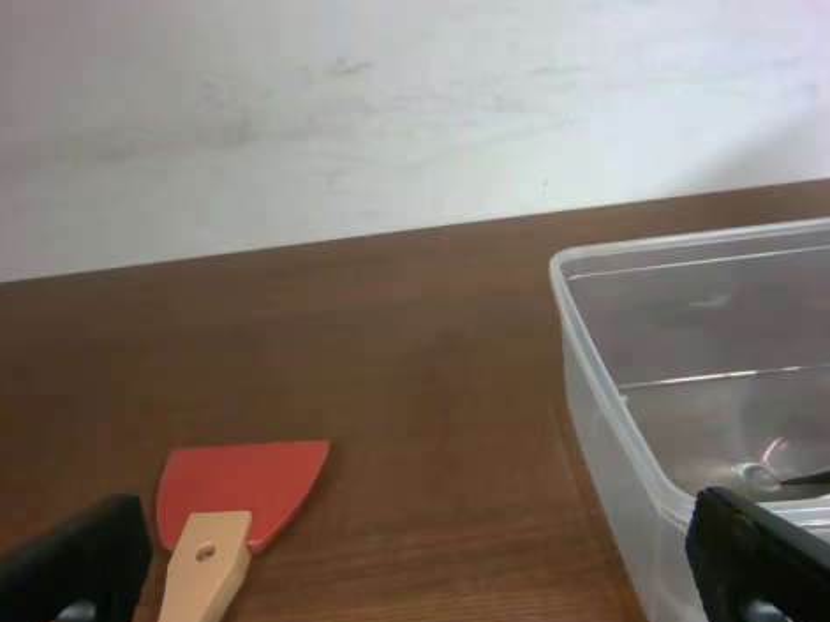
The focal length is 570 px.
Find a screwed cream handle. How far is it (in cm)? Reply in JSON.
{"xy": [212, 557], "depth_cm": 27.3}
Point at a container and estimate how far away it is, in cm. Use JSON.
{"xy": [741, 328], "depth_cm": 34.6}
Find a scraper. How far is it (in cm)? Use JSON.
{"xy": [235, 487], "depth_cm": 31.3}
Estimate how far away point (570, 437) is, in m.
0.335
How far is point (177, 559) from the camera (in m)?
0.274
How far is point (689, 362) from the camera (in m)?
0.359
